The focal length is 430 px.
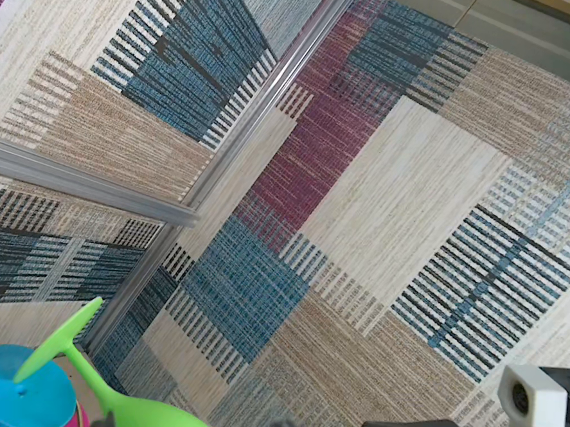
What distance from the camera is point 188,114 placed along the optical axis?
29.40 inches

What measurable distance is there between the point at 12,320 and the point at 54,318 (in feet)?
0.346

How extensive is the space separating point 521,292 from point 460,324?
98 mm

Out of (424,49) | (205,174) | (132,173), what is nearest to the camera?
(132,173)

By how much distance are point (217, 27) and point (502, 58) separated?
0.482 metres

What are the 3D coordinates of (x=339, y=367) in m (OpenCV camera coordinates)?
(0.087, 0.257, 0.819)

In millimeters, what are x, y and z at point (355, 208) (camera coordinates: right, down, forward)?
(118, -11, 846)

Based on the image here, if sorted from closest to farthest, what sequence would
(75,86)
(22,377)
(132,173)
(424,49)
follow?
(22,377), (75,86), (132,173), (424,49)

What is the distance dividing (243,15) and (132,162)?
29.3 centimetres

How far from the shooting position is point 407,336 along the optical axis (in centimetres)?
79.8

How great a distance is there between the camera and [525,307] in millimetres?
759

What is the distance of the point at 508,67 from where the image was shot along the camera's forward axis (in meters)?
0.803

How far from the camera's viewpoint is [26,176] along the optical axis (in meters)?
0.473

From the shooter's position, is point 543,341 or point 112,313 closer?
point 543,341

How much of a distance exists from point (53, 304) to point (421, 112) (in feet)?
2.518

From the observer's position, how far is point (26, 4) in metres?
0.402

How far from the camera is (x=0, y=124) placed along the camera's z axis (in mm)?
464

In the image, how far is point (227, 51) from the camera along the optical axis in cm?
72.2

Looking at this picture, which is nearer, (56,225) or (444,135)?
(56,225)

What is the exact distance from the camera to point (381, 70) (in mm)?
868

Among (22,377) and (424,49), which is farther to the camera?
(424,49)

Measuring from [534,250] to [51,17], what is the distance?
29.77 inches

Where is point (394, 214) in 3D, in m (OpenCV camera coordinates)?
(0.183, 0.000, 0.825)
